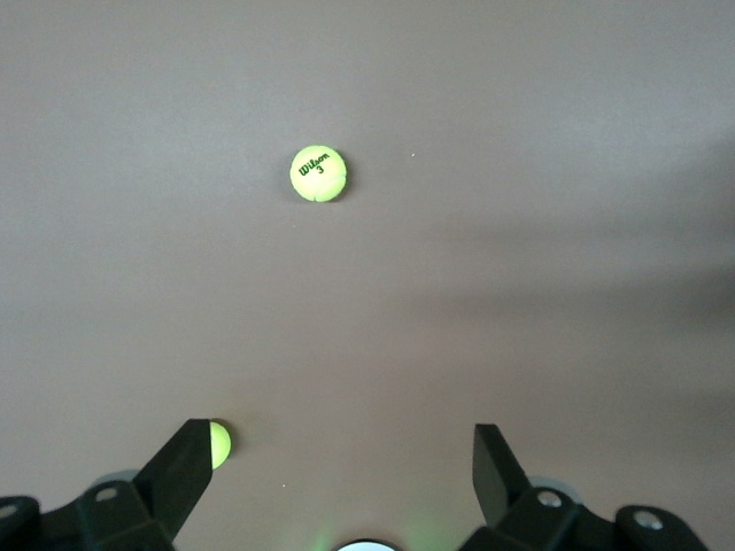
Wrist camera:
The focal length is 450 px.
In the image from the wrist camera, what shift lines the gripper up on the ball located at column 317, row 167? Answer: Before approaching the ball located at column 317, row 167, the arm must first move 5.4 centimetres to the left and 16.4 centimetres up.
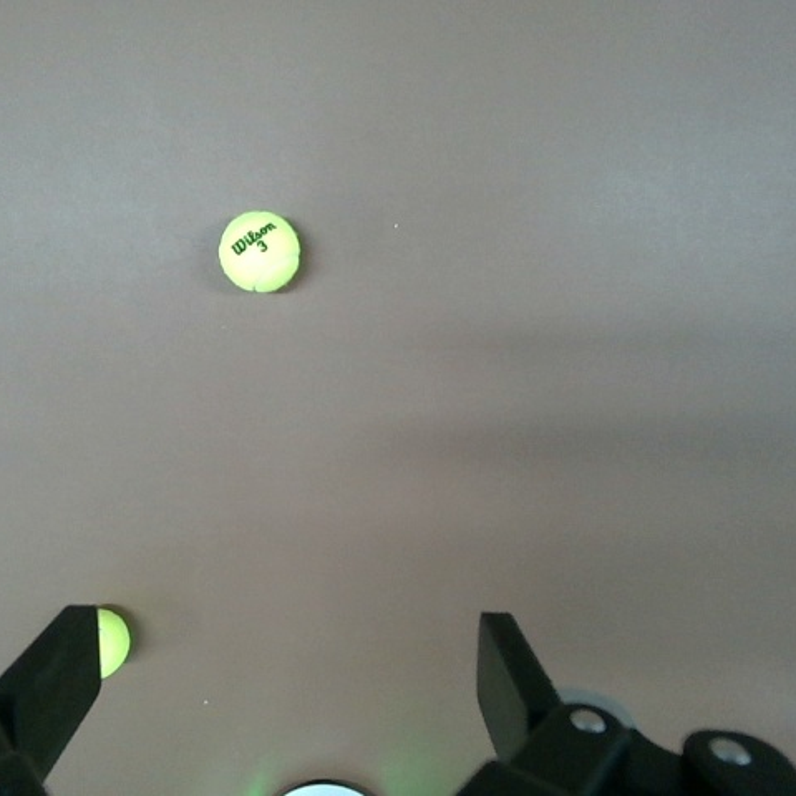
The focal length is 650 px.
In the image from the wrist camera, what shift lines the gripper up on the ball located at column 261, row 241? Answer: Before approaching the ball located at column 261, row 241, the arm must first move 4.7 centimetres to the left and 16.4 centimetres up.
